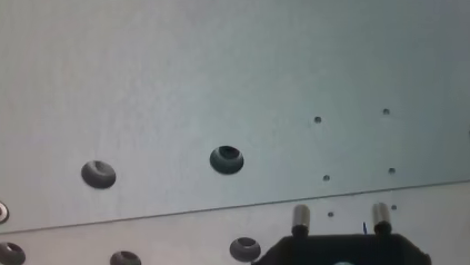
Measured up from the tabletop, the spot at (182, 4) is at 0.00 meters.
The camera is 0.32 meters above the tabletop.
